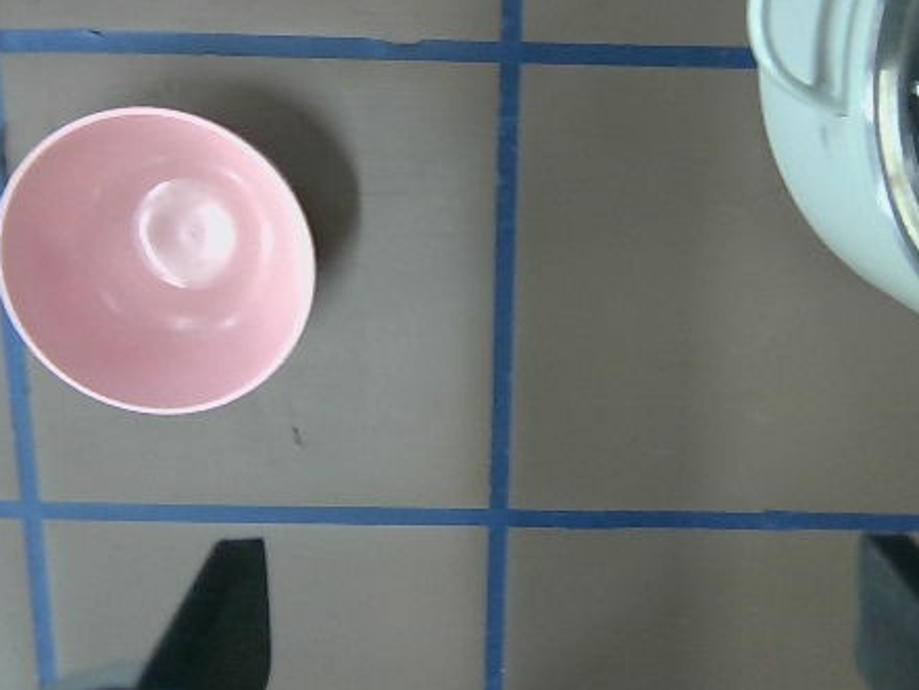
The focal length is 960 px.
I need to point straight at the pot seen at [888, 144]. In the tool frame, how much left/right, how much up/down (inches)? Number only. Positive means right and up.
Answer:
5.0, 2.4
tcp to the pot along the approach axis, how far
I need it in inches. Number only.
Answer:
6.9
